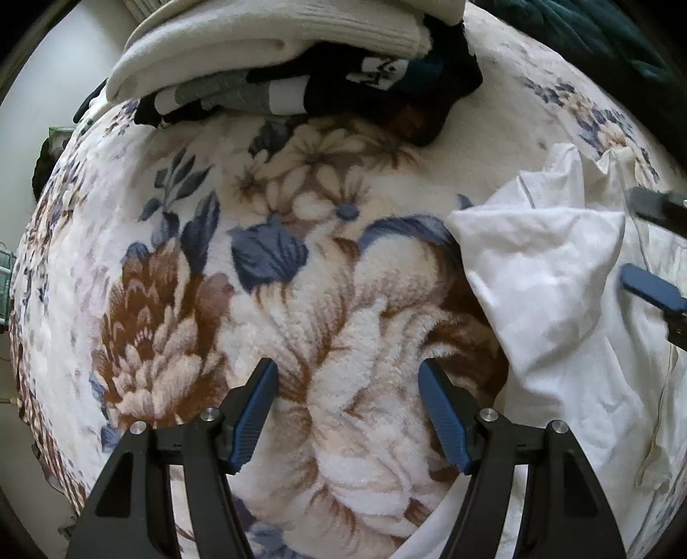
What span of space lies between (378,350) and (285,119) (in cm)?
23.9

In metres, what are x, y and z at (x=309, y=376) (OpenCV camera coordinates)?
(-0.027, 0.060, 0.182)

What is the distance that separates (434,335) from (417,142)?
6.44 inches

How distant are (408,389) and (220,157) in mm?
279

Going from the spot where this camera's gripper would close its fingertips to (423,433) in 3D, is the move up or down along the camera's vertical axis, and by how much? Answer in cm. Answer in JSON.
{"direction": "down", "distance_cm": 6.8}

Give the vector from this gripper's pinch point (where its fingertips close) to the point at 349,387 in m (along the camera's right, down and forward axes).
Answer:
(0.002, 0.032, 0.048)

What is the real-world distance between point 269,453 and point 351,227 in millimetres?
190

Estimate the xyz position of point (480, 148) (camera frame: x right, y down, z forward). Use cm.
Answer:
(12.7, -13.5, 20.2)

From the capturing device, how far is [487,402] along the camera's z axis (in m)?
0.17

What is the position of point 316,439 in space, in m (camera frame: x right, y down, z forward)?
(-0.023, 0.111, 0.177)

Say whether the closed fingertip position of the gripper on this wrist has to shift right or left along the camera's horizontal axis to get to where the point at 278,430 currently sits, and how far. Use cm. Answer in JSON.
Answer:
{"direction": "left", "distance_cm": 5.2}

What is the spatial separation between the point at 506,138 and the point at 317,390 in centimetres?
29.6

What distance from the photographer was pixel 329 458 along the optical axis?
0.567ft

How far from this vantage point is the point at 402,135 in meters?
0.20

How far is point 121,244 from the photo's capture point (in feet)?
0.76

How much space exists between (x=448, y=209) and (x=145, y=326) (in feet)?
0.97

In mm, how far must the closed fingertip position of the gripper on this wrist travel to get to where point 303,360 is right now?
64

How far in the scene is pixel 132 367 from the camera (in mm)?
200

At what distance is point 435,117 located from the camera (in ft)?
0.60

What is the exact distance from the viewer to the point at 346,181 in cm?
20.5

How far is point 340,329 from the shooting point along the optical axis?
0.19 meters

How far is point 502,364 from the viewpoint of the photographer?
0.569 ft
